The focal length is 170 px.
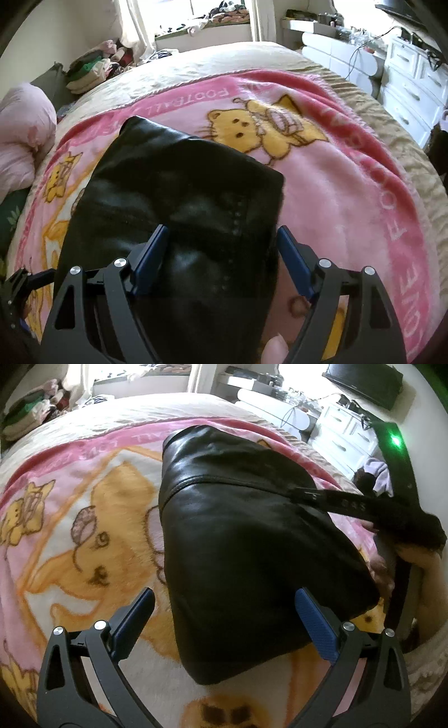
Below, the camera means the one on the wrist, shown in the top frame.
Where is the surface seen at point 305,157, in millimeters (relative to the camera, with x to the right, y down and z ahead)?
(119, -38, 227)

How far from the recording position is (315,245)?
0.507ft

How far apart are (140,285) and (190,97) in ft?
1.480

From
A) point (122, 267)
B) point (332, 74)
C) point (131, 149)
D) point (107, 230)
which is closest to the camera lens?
point (122, 267)

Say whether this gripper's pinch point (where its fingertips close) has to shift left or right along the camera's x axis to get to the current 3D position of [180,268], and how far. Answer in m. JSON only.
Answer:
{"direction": "left", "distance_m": 0.027}

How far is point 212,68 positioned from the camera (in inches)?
23.80

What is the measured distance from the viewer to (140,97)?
1.653 ft

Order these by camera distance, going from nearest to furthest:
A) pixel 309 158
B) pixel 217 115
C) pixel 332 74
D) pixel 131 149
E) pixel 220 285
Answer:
1. pixel 220 285
2. pixel 131 149
3. pixel 309 158
4. pixel 217 115
5. pixel 332 74

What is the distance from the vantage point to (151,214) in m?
0.122

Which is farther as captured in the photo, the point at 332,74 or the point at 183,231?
the point at 332,74

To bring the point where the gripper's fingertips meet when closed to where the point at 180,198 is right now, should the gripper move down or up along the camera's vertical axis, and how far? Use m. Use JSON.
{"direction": "up", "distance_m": 0.026}

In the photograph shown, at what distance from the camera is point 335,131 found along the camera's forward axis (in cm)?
24.3

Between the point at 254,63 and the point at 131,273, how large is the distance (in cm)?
77.7

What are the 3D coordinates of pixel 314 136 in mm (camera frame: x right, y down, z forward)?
(150, -79, 246)

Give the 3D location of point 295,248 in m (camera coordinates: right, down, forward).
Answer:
(0.039, 0.035, 0.083)

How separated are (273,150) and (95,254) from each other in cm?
25.4

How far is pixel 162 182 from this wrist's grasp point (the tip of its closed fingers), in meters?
0.063

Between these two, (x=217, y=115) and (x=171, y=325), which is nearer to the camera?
(x=171, y=325)

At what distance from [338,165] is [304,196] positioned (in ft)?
0.255

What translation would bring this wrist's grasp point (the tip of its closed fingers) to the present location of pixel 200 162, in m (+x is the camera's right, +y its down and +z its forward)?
(-0.018, -0.053, 0.004)

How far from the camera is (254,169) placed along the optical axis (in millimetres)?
127

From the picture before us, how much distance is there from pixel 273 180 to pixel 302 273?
0.244 ft

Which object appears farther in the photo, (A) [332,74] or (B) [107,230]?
(A) [332,74]

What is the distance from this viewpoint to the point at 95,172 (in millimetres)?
157

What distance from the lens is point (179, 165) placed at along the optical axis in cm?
13.6

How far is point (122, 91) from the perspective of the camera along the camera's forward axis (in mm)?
725

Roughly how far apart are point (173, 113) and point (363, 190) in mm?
406
